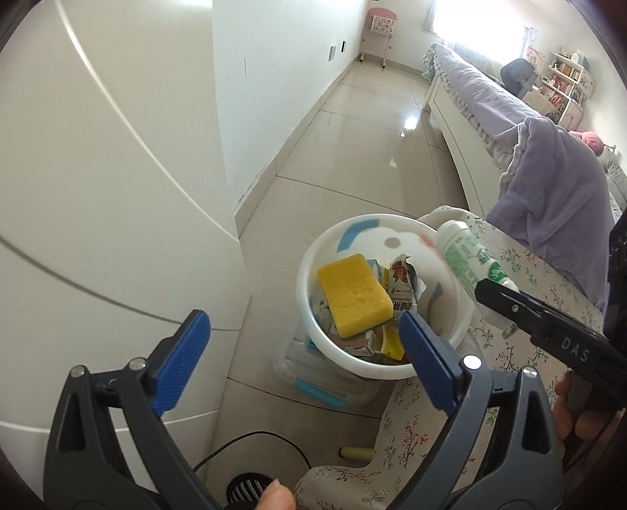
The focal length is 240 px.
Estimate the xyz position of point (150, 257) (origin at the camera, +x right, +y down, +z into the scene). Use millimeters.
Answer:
(-104, 7, 140)

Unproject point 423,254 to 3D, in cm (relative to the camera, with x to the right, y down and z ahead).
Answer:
(15.0, 0.9, 27.5)

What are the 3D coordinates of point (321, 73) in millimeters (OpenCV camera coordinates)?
(78, -775, 871)

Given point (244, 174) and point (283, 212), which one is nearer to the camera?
point (244, 174)

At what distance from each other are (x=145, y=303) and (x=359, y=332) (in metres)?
0.189

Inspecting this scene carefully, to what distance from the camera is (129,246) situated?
11.7cm

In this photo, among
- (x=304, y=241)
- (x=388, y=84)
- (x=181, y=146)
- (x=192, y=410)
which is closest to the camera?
(x=181, y=146)

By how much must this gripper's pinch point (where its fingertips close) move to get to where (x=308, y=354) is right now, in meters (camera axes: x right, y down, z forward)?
(0.009, 0.131, 0.220)

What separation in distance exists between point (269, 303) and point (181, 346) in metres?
0.450

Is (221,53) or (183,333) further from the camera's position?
(221,53)

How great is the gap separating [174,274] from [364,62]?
2.900m

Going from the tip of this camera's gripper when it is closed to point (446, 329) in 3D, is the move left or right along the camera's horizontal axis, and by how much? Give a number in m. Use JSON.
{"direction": "right", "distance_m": 0.148}

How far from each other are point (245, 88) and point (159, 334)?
0.435m

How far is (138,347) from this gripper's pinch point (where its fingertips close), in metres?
0.125

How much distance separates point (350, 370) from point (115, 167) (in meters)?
0.215

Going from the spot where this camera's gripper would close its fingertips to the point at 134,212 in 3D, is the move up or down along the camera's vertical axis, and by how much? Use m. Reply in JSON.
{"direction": "up", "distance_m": 0.055}

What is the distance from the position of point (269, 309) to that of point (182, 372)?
446 millimetres

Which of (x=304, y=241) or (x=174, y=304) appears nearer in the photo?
(x=174, y=304)

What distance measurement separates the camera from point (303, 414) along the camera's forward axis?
15.40 inches

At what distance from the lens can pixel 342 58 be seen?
47.42 inches

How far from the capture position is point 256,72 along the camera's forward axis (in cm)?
39.2

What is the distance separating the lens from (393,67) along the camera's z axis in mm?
2112

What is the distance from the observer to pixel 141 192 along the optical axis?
11.8cm

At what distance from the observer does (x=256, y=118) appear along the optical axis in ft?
1.590

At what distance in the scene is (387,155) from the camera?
901mm

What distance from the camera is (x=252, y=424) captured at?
0.369 meters

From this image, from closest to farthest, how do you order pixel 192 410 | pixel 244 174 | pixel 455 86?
1. pixel 192 410
2. pixel 244 174
3. pixel 455 86
